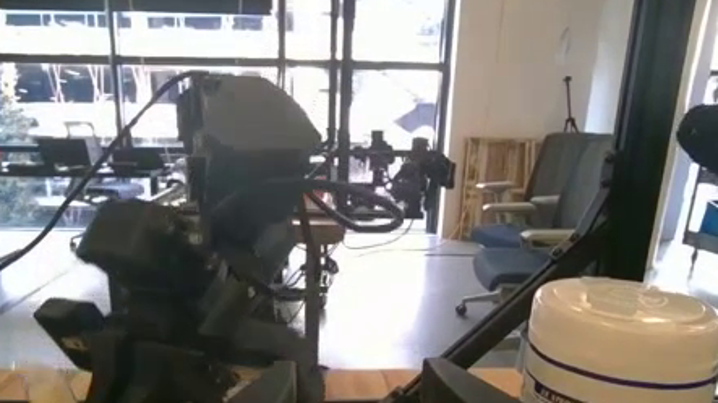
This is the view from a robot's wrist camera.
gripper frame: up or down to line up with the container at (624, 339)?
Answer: down
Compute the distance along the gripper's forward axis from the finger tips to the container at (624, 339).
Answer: roughly 0.163 m
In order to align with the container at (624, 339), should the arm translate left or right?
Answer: right
